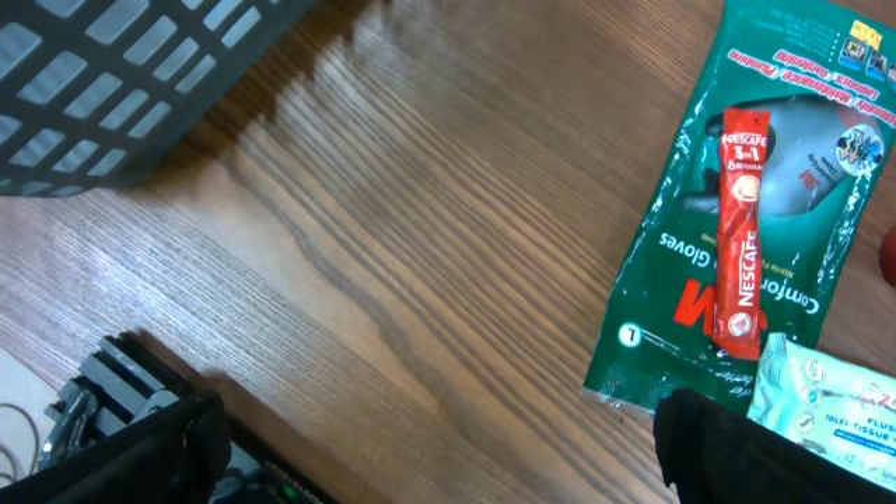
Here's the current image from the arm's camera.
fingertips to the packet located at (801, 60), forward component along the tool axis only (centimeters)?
About 24.2 centimeters.

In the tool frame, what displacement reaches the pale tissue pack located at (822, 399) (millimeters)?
Right: 221 millimeters, down: 122 millimeters and forward: 130 millimeters.

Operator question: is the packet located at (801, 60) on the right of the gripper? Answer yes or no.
Yes.

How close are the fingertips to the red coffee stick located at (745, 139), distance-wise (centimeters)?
About 28.4 centimeters.

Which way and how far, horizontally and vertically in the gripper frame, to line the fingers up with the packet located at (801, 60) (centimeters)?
Right: 22.5 centimeters and up: 5.6 centimeters.

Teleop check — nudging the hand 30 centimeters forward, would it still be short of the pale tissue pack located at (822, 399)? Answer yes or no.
No.

